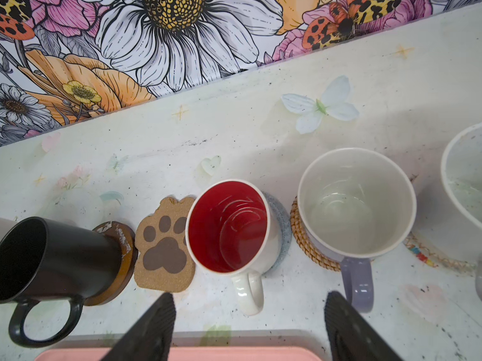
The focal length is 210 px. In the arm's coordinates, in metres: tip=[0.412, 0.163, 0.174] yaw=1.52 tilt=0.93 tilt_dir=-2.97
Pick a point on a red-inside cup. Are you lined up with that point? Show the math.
Red-inside cup: pixel (227, 225)
Where the gripper would land if it went straight down: (292, 292)
Offset right in the picture ≈ -0.076 m
Offset up in the picture ≈ 0.070 m
Picture right, in the arm's axes = (cos(yaw), sin(yaw)) = (cos(1.52), sin(1.52)) = (0.051, 0.999)
Picture up, in the arm's axes = (-sin(yaw), cos(yaw)) = (-0.999, 0.051)
Move = offset right * picture right + offset up * picture up = -0.076 * (0.051, 0.999) + 0.070 * (-0.999, 0.051) = (-0.074, -0.072) m
Target = tip + move = (0.412, 0.163) + (-0.074, -0.072) = (0.338, 0.091) m
Distance to move = sqrt((-0.074)^2 + (-0.072)^2) = 0.103 m
Lined up (within 0.02 m)? 0.103 >= 0.02, so no
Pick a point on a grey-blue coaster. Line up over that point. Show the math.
Grey-blue coaster: pixel (286, 243)
Where the gripper would land if it went straight down: (292, 292)
Offset right in the picture ≈ -0.002 m
Offset up in the picture ≈ 0.049 m
Picture right, in the arm's axes = (cos(yaw), sin(yaw)) = (cos(1.52), sin(1.52)) = (0.051, 0.999)
Picture up, in the arm's axes = (-sin(yaw), cos(yaw)) = (-0.999, 0.051)
Move = offset right * picture right + offset up * picture up = -0.002 * (0.051, 0.999) + 0.049 * (-0.999, 0.051) = (-0.049, 0.001) m
Target = tip + move = (0.412, 0.163) + (-0.049, 0.001) = (0.363, 0.164) m
Distance to move = sqrt((-0.049)^2 + 0.001^2) = 0.049 m
Lined up already (within 0.02 m)? 0.049 >= 0.02, so no
